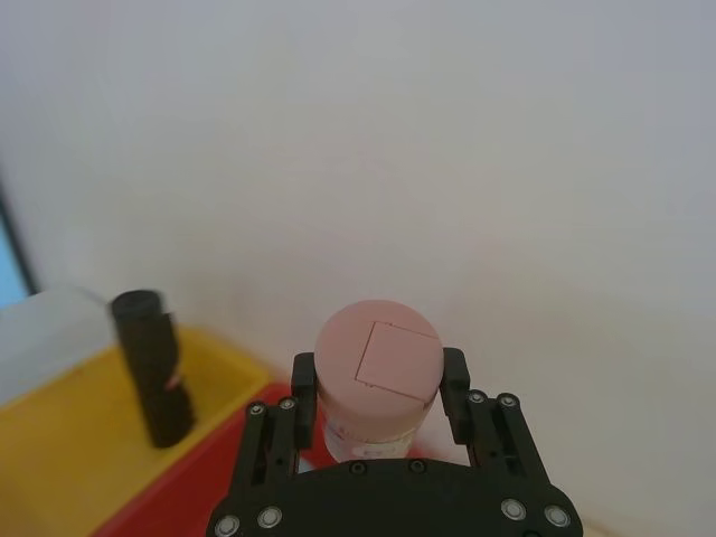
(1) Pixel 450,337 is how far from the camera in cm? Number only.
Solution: 37
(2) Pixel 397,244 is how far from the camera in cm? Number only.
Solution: 36
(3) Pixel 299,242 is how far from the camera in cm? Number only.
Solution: 45
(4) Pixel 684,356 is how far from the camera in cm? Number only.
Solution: 25
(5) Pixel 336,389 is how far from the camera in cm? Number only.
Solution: 15
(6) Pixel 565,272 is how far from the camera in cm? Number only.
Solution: 28
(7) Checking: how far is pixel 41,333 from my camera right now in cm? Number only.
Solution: 54
